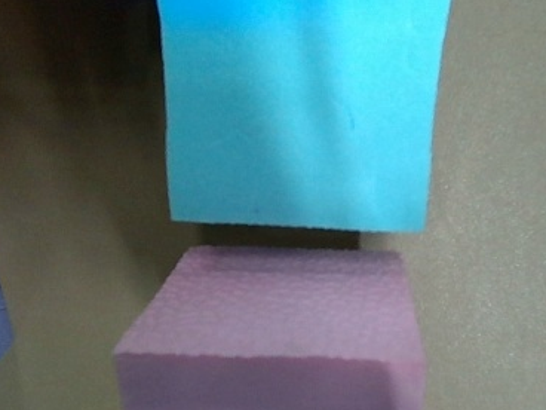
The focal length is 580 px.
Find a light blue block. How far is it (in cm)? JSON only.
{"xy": [304, 30], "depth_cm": 11.4}
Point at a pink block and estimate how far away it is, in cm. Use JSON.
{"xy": [270, 367], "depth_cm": 10.8}
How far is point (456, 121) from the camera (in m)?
0.18
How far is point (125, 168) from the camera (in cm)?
18.5
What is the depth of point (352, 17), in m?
0.11
